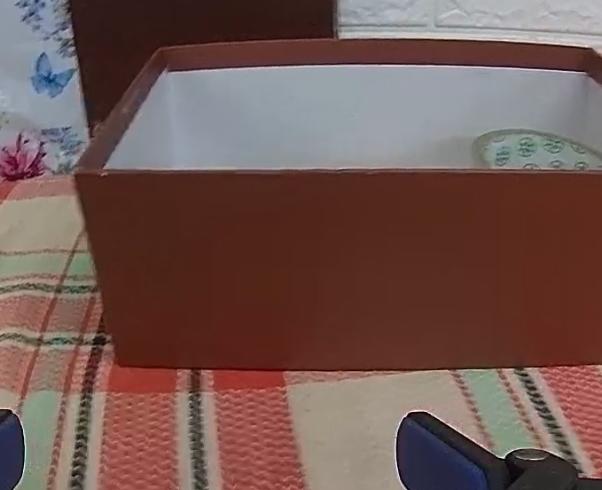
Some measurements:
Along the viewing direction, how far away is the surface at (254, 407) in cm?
28.5 cm.
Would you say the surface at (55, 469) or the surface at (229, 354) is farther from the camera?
The surface at (229, 354).
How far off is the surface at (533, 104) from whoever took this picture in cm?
41.5 cm.
